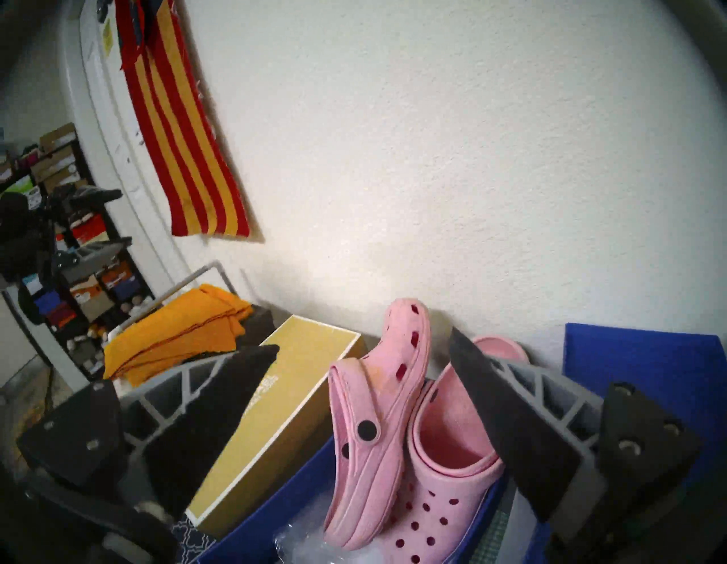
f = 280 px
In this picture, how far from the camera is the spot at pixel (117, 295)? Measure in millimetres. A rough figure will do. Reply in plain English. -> Depth: 1517 mm.
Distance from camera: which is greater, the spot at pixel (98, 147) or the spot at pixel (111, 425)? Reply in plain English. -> The spot at pixel (98, 147) sits farther back.
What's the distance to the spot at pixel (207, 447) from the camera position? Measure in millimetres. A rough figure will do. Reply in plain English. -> The camera is 71 mm from the spot at pixel (207, 447).
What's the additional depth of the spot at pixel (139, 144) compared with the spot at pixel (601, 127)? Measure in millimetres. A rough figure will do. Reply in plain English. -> Approximately 519 mm.
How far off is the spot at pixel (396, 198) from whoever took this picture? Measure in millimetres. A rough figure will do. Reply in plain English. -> That's 316 mm.
